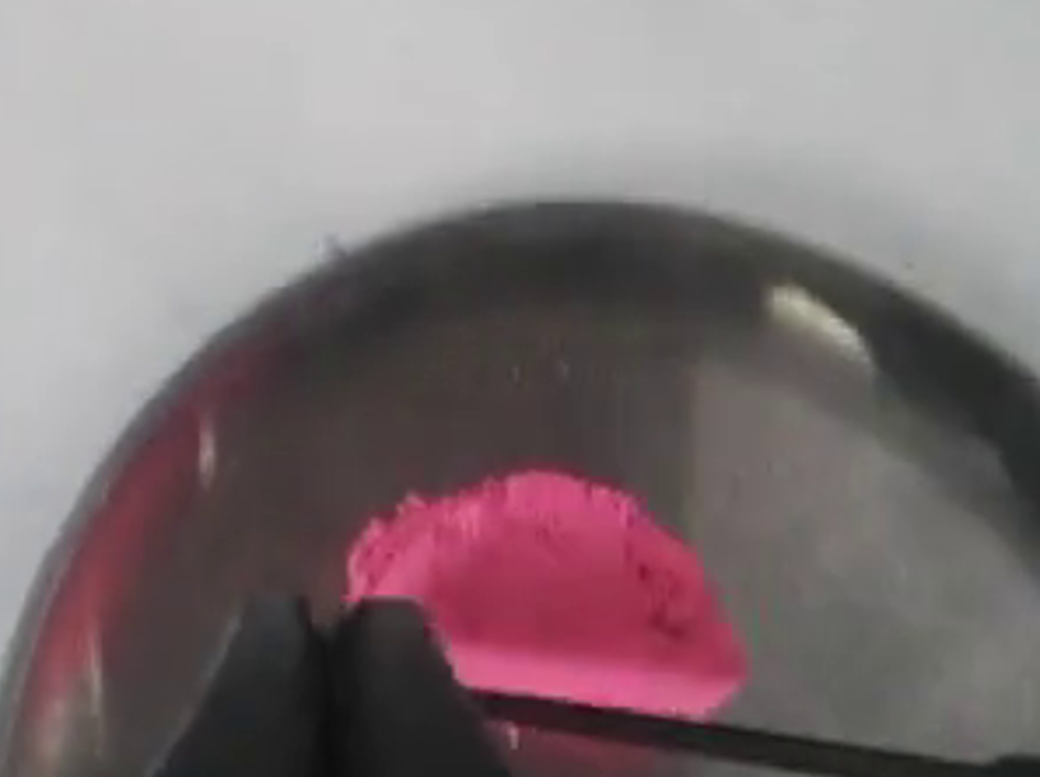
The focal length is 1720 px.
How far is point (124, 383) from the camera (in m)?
0.33
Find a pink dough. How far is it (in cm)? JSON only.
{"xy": [558, 589], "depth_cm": 30.6}
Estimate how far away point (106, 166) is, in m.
0.35
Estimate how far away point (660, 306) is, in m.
0.36
